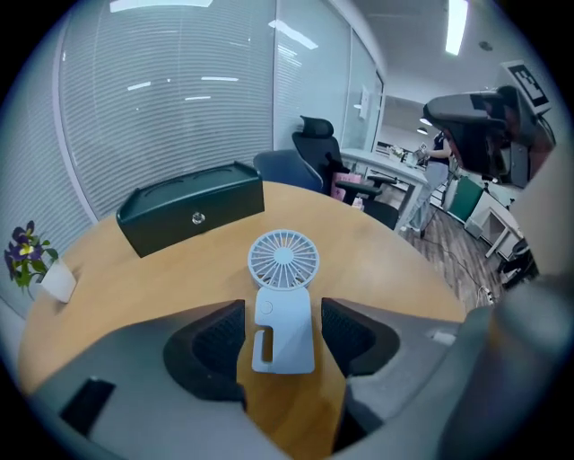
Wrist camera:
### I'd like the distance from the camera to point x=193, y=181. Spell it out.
two hundred twenty-nine millimetres

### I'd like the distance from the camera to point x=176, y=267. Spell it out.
one hundred fifty-seven millimetres

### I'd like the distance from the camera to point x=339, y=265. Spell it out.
one hundred seventy-eight millimetres

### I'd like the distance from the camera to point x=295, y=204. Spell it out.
three hundred three millimetres

